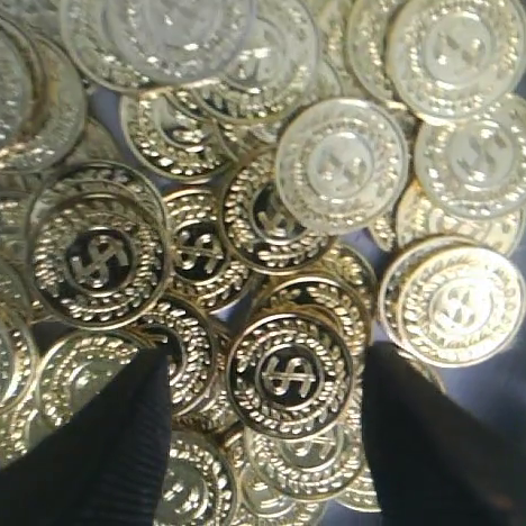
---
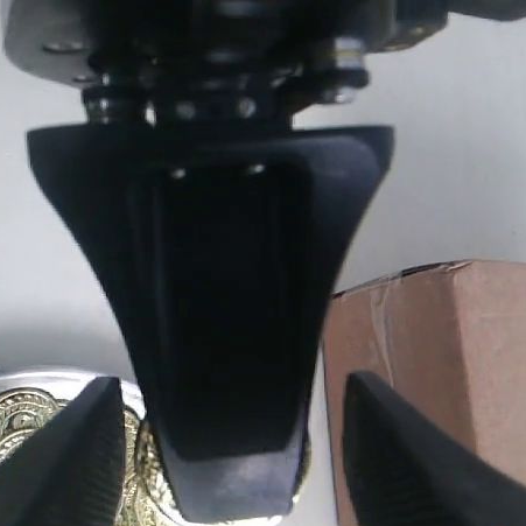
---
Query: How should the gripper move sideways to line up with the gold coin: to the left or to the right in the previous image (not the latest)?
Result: right
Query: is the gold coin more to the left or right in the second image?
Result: left
